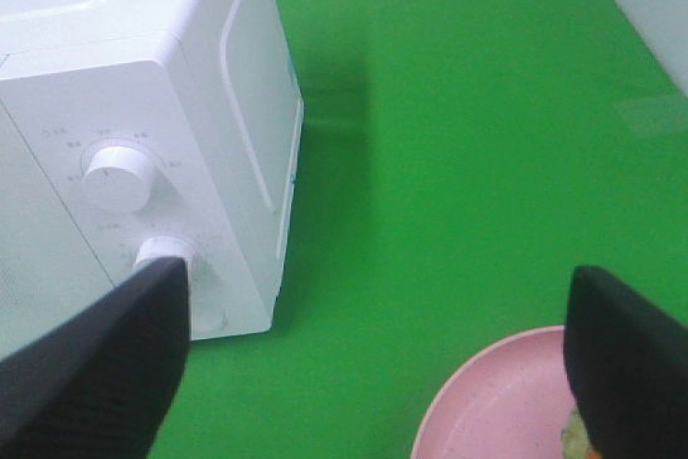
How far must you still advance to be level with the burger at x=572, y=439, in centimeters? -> Roughly 17.2 cm.
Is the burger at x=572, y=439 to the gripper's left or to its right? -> Right.
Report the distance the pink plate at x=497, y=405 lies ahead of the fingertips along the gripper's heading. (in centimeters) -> Roughly 20.4 cm.
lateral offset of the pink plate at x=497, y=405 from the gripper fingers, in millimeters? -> 68 mm to the right.
